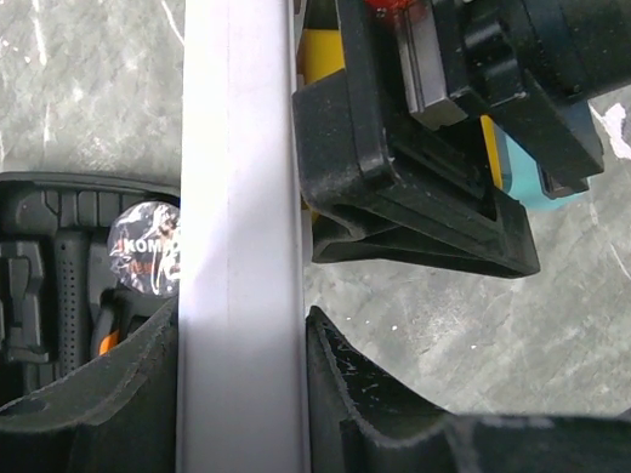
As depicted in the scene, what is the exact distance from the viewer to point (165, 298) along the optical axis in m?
0.29

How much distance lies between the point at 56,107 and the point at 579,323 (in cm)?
31.7

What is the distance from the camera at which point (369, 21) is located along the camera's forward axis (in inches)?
3.36

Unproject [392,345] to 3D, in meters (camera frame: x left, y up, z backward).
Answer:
(-0.043, -0.062, -0.301)

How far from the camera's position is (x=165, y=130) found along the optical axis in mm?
292

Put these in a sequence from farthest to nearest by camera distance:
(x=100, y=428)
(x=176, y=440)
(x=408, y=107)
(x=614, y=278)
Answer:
(x=614, y=278) → (x=176, y=440) → (x=408, y=107) → (x=100, y=428)

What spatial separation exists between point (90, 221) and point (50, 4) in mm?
124

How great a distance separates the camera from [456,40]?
0.08 m

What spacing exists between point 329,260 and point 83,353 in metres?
0.18

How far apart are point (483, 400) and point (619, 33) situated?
0.24 m

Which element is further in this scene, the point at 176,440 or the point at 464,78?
the point at 176,440

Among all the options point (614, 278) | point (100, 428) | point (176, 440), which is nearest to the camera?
point (100, 428)

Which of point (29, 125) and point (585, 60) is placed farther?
point (29, 125)

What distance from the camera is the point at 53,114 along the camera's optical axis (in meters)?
0.29

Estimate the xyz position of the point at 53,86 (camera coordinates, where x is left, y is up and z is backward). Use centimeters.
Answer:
(15.1, 8.7, -29.2)

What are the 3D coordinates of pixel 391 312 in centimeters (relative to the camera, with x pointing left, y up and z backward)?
(-4.2, -4.3, -29.8)

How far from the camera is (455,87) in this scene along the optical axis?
8.1cm

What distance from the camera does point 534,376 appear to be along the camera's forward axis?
11.73 inches

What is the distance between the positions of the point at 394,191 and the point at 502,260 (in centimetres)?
6.5

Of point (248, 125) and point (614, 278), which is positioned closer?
point (248, 125)

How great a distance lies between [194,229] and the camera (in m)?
0.12

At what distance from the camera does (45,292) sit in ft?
0.94

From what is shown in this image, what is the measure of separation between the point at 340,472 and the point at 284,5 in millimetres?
119
